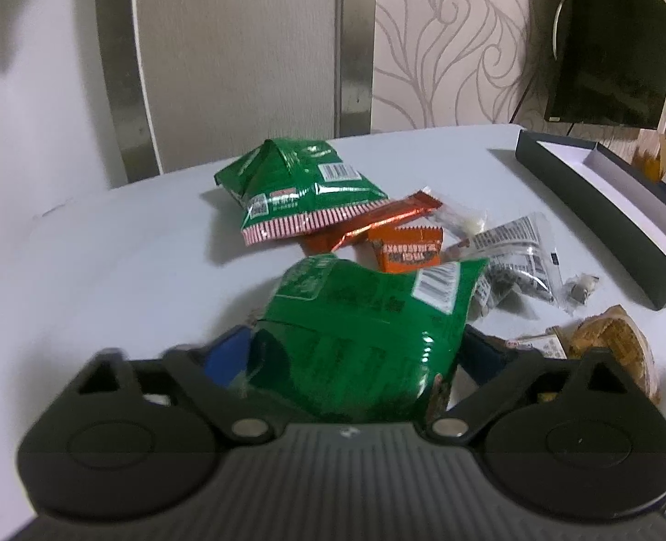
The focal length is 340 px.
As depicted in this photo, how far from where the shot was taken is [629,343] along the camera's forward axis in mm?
133

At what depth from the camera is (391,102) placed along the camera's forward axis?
551mm

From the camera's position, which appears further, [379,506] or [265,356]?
[265,356]

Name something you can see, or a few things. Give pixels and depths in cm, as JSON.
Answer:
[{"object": "green snack bag", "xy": [364, 331], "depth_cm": 11.4}]

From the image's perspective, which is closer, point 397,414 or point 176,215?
point 397,414

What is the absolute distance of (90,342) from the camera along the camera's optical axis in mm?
186

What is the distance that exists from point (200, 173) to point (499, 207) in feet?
1.072

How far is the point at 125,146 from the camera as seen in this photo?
1.258ft

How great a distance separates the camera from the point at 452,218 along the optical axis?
0.925ft

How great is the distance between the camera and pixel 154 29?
1.006 feet

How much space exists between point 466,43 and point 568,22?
25.6cm

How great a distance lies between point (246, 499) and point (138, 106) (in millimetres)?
468

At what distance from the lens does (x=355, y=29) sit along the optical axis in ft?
1.278

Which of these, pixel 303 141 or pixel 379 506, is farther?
pixel 303 141

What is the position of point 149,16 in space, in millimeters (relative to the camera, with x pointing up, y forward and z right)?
(310, 291, -237)

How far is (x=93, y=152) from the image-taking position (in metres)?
0.405

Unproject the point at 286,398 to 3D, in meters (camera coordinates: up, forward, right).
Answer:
(-0.047, 0.118, -0.017)

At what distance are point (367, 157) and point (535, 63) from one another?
22.54 inches
